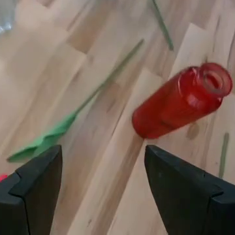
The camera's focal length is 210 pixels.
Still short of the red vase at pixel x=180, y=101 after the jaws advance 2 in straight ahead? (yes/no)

yes

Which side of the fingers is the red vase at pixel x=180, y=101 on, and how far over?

81 mm to the right, approximately.

